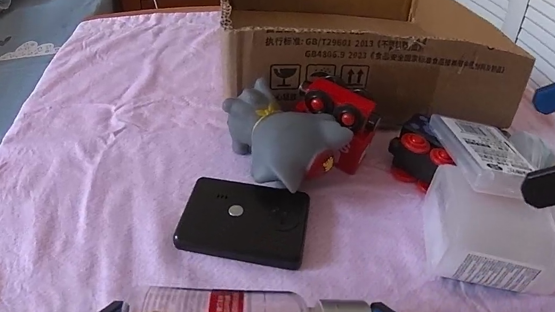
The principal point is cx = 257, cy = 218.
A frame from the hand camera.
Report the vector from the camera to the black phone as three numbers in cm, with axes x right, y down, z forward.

(0.2, 0.6, 21.2)

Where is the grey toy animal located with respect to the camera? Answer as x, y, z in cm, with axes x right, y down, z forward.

(2.3, -3.6, 21.5)

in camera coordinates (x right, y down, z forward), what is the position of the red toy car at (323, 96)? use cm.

(4.5, -7.0, 23.1)

